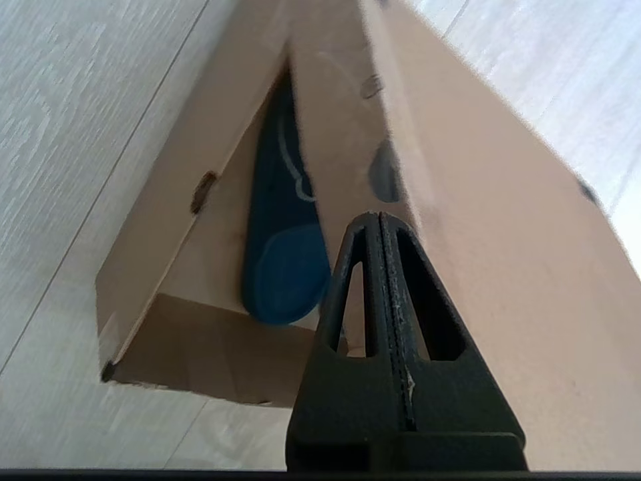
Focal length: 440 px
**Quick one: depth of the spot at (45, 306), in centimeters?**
41.3

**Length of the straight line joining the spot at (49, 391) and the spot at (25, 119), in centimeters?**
26.9

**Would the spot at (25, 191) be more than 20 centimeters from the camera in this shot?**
yep

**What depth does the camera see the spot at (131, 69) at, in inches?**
14.5

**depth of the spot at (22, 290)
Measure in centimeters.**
39.9

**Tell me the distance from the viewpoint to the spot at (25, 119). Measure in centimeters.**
35.0

